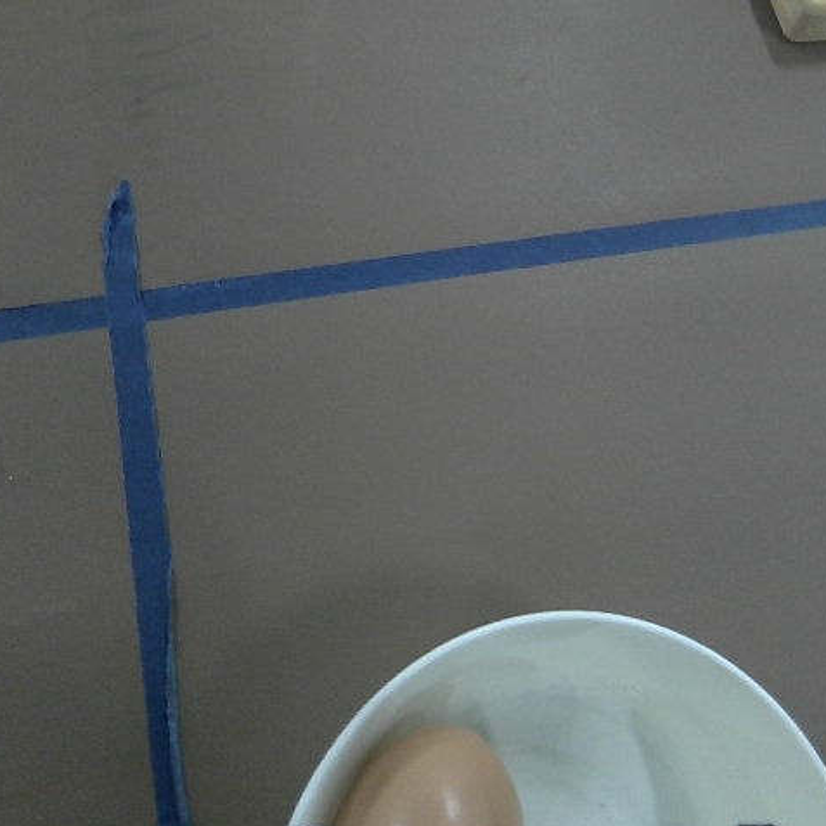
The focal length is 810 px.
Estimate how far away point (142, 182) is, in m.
0.244
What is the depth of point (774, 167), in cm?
27.8
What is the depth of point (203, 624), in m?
0.207
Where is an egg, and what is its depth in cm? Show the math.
Position in the image: (425, 783)
Edge pixels: (357, 779), (509, 779)
Apparent size = 509 - 357 = 152 px
Actual size: about 3.4 cm
Depth = focal length * actual size / apparent size = 810 * 3.4 / 152 = 18.1 cm
